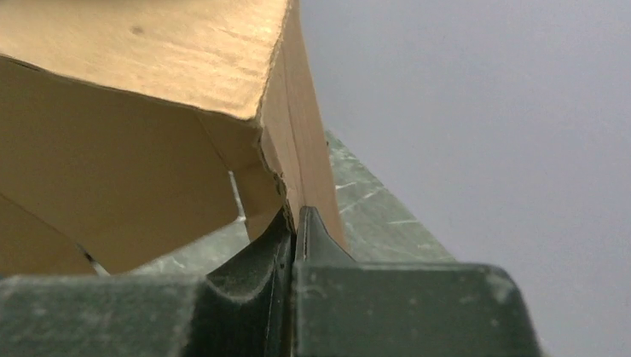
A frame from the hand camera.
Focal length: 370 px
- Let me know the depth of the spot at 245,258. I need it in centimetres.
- 9 cm
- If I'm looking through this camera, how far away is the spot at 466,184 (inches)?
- 23 in
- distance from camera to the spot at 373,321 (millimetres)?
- 31 mm
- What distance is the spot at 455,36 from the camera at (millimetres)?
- 529 mm
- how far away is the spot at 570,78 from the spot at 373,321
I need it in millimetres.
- 509 mm
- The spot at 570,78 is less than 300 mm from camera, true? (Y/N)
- N
